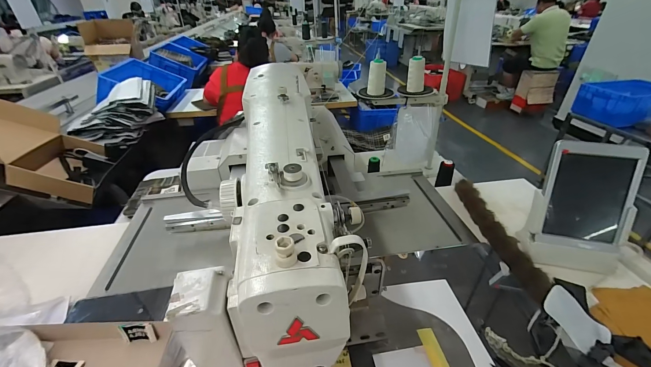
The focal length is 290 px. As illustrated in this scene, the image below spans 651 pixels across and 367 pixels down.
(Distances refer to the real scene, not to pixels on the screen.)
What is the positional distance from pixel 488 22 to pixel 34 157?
165.9cm

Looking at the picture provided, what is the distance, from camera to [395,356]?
436mm

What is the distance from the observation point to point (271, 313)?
0.248m

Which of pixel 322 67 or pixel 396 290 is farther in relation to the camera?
pixel 322 67

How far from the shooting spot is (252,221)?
32.4cm

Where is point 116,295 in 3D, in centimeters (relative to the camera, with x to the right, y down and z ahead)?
(-38.6, 20.6, 53.3)

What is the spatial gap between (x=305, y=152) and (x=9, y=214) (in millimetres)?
1262

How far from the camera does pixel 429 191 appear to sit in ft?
2.669

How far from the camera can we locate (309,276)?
24.9 centimetres

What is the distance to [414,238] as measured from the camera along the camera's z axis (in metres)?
0.657

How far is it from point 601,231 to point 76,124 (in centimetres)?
209.2

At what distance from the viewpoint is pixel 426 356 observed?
0.434 metres

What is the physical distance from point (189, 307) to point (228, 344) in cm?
6.1

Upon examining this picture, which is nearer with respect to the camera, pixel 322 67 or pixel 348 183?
pixel 348 183

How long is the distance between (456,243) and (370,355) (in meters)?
0.327

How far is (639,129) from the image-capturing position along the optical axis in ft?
5.885

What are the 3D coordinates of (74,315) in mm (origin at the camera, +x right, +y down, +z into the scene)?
(-435, 229, 500)

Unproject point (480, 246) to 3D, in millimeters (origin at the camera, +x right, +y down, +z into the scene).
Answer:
(341, 138, 633)

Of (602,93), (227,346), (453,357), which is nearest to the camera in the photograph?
(227,346)

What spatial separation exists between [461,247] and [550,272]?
0.164m

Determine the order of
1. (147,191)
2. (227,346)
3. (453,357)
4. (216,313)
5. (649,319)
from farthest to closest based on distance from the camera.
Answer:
1. (147,191)
2. (649,319)
3. (453,357)
4. (227,346)
5. (216,313)

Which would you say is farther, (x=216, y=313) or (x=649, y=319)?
(x=649, y=319)

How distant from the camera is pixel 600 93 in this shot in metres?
1.797
